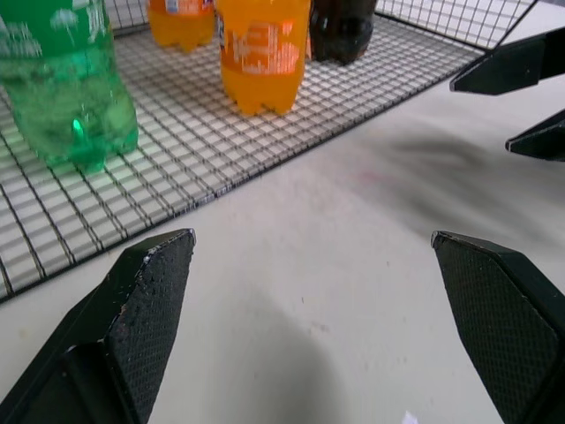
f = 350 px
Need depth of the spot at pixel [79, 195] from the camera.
approx. 188 mm
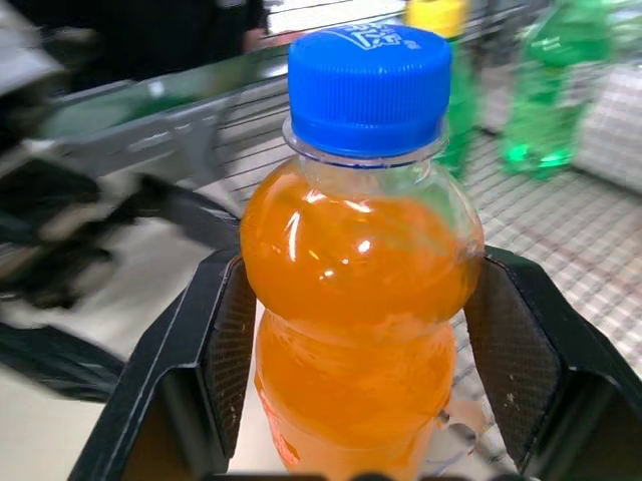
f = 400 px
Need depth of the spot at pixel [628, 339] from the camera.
approx. 221 mm
